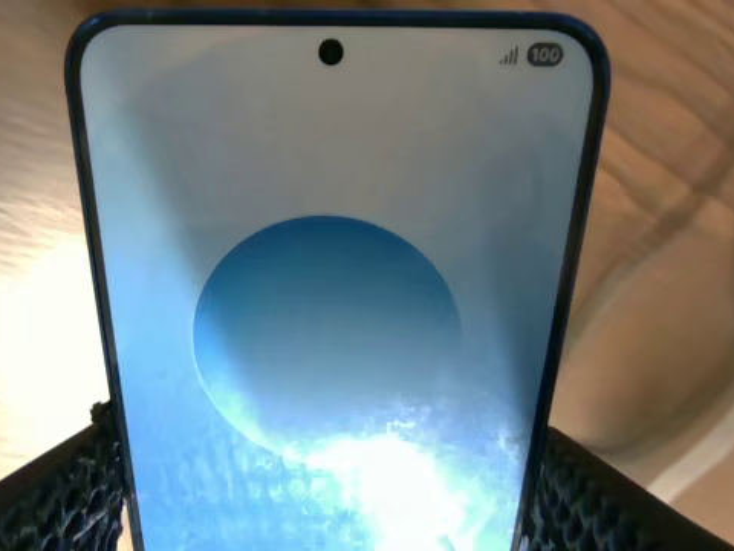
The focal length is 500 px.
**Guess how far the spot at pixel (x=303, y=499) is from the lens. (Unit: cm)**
8.6 cm

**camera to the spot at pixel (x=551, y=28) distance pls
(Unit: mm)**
65 mm

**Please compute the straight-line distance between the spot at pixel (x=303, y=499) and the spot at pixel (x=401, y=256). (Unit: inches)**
1.8 in

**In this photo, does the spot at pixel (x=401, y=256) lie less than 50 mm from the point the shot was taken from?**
no

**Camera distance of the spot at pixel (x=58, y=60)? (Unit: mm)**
123 mm

